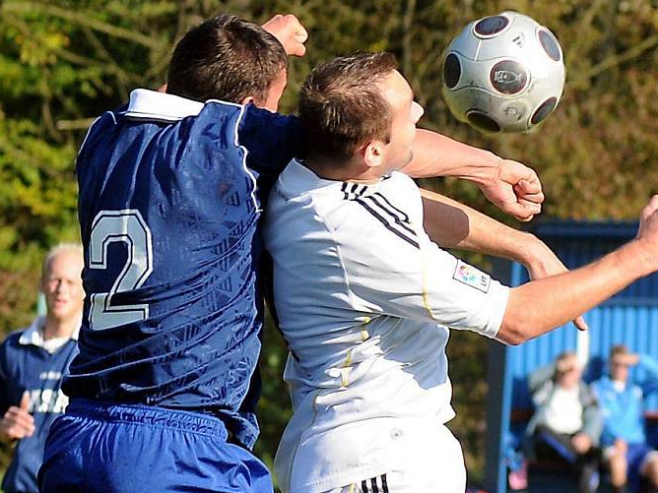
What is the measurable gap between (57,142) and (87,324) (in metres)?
27.0

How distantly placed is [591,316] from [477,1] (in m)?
7.96

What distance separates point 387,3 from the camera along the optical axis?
105ft

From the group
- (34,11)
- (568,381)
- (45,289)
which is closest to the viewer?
(45,289)

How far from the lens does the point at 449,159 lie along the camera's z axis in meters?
8.03

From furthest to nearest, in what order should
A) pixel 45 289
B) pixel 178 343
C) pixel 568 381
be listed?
1. pixel 568 381
2. pixel 45 289
3. pixel 178 343

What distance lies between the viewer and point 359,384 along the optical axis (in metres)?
7.61

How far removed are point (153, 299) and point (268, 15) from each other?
82.1ft

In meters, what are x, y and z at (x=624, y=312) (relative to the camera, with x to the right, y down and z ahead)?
(2.46, 0.55, 24.55)

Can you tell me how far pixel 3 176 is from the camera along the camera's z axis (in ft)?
108

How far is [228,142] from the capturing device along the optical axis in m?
7.10

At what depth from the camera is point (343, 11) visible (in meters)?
31.8

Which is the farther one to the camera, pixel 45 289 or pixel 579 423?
pixel 579 423

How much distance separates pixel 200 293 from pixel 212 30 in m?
0.75

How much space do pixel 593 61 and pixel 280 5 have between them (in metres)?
4.90

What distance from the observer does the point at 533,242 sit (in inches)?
311

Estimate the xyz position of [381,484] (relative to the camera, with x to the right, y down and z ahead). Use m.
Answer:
(0.13, 0.60, 7.47)

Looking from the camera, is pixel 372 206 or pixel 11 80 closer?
pixel 372 206

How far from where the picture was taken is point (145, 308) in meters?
6.99

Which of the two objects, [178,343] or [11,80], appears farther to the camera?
[11,80]

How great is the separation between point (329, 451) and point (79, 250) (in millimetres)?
6305

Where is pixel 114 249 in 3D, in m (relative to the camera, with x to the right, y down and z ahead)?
(-0.52, 0.01, 7.08)

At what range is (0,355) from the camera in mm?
13464
